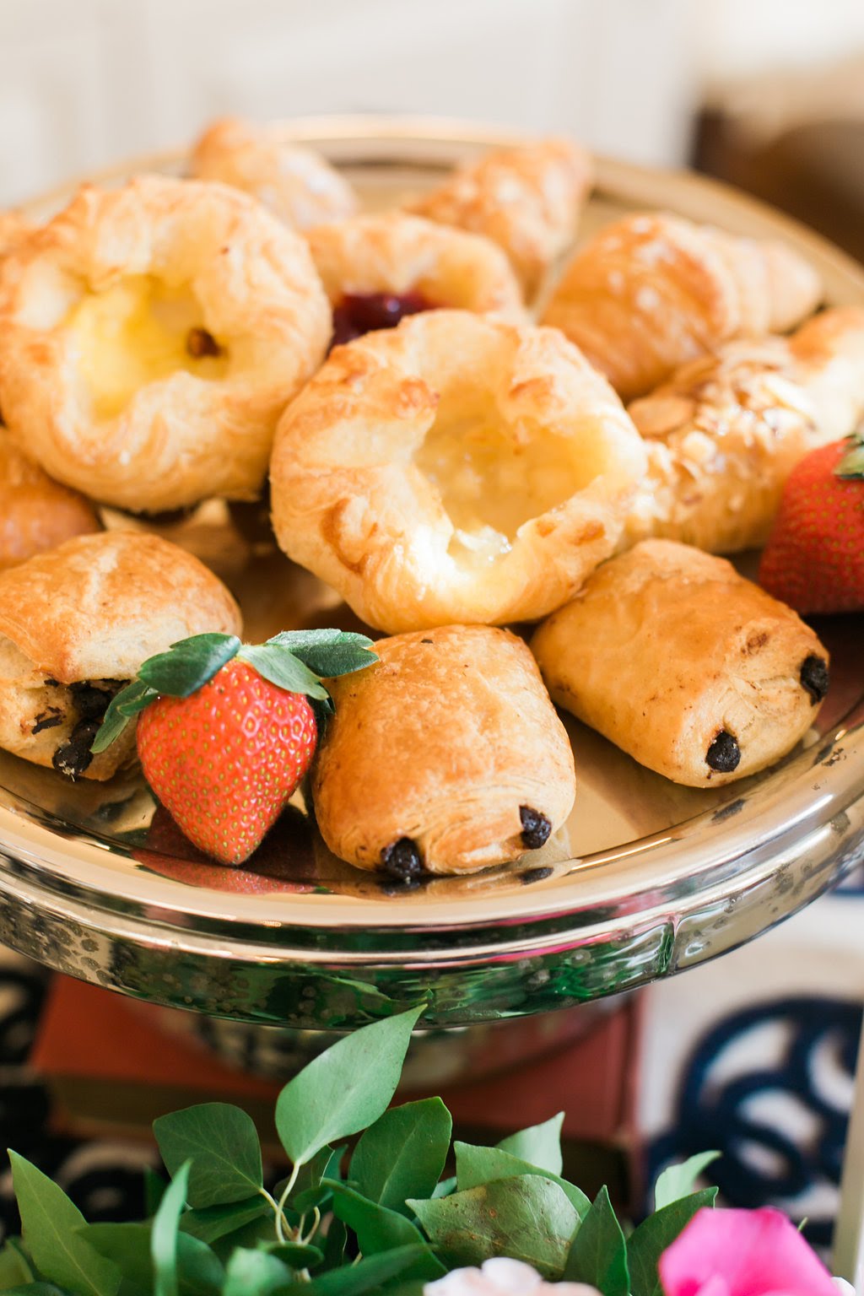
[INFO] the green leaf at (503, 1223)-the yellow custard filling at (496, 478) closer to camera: the green leaf
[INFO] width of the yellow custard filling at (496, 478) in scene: 3.5 centimetres
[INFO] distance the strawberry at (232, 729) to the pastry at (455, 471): 9.4 centimetres
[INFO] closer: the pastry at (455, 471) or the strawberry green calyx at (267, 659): the strawberry green calyx
